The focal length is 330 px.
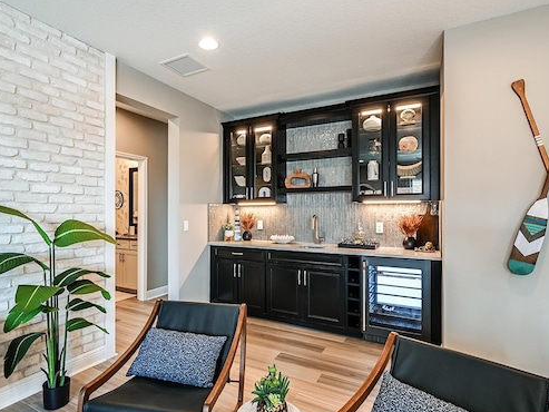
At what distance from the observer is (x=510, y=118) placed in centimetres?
265

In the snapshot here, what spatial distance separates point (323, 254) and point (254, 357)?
1.40m

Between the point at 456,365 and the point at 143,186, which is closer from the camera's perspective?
the point at 456,365

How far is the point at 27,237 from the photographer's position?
2.31 metres

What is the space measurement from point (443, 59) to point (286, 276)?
8.83 ft

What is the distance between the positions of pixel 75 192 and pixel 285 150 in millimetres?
2846

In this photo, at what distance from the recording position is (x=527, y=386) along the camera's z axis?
135cm

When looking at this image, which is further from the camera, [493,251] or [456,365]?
[493,251]

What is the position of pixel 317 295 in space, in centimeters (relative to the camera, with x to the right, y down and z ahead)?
(49, 105, 386)

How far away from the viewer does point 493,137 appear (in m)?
2.69

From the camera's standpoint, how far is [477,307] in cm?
271

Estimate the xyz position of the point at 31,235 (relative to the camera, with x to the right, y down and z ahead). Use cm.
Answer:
(-188, 23, 234)

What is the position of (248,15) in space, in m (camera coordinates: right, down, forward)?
(-0.20, -1.43, 2.48)

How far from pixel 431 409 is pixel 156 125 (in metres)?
5.10

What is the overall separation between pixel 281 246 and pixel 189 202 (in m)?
1.31

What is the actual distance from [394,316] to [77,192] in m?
3.37

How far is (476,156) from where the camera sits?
8.99ft

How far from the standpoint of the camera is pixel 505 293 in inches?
103

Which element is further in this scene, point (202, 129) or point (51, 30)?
point (202, 129)

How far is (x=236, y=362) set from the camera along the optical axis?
290 cm

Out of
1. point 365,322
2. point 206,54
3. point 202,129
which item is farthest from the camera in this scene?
point 202,129

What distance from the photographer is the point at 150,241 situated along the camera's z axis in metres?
5.09

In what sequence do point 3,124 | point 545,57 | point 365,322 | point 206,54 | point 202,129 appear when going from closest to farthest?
point 3,124, point 545,57, point 206,54, point 365,322, point 202,129
